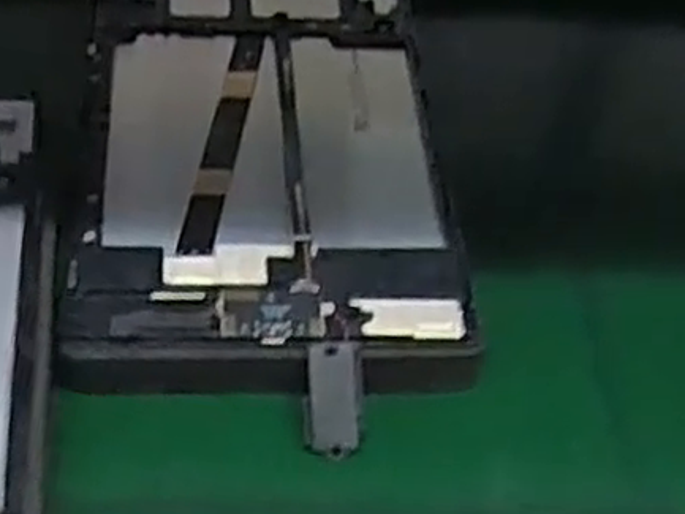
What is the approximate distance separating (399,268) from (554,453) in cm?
8.8

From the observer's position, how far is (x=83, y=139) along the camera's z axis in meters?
0.46

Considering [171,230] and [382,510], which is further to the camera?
[171,230]

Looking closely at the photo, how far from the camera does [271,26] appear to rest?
1.726ft

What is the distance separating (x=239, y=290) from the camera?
0.41m

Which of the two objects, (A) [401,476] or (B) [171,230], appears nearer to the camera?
(A) [401,476]

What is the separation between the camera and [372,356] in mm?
406

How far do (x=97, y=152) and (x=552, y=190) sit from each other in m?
0.73

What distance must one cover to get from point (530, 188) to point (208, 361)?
78.2cm

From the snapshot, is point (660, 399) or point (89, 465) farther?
point (660, 399)

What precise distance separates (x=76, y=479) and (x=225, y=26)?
243mm

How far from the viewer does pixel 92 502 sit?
1.189ft

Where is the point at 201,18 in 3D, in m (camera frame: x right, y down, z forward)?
(-0.065, -0.110, 0.532)

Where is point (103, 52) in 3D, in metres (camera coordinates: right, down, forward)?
(-0.105, -0.090, 0.503)

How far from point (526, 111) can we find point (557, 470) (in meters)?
0.77

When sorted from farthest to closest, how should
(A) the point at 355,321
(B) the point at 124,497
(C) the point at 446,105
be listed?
1. (C) the point at 446,105
2. (A) the point at 355,321
3. (B) the point at 124,497

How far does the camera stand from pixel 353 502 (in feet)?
1.26

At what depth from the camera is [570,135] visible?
1.11 meters

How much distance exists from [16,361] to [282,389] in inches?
3.62

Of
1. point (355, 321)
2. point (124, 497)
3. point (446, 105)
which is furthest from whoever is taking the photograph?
point (446, 105)

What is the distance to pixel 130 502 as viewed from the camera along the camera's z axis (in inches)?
14.44

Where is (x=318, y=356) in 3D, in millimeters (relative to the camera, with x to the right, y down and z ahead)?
(-8, 35, 401)

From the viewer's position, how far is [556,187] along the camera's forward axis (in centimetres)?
112.2
